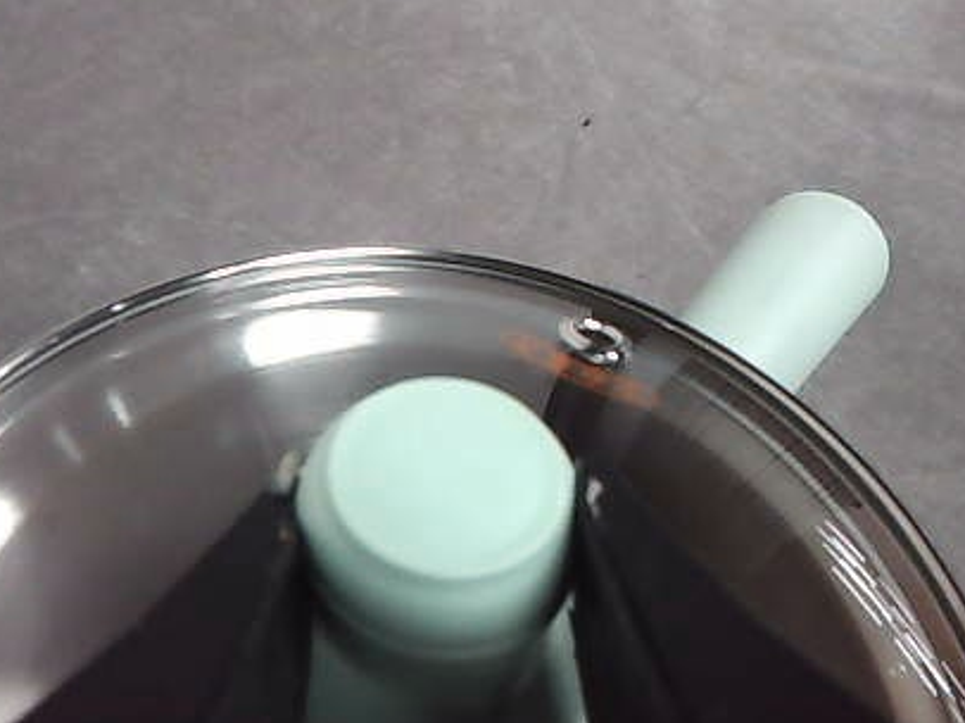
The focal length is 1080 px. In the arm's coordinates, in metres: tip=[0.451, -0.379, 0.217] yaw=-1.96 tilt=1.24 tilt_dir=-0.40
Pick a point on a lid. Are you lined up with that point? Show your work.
Lid: pixel (77, 479)
Where the gripper would land if it went straight down: (450, 501)
Error right in the image ≈ -0.058 m
Error up in the image ≈ 0.034 m
Image right, in the arm's axes = (cos(yaw), sin(yaw)) = (cos(-1.96), sin(-1.96)) = (-0.379, -0.925)
Image up, in the arm's axes = (-sin(yaw), cos(yaw)) = (0.925, -0.379)
Move = error right × image right + error up × image up = -0.058 × (-0.379, -0.925) + 0.034 × (0.925, -0.379) = (0.053, 0.041) m
New position = tip + move = (0.451, -0.379) + (0.053, 0.041) = (0.504, -0.338) m
Distance to move = √(0.053² + 0.041²) = 0.067 m
Lined up (within 0.02 m)? 0.067 ≥ 0.02, so no
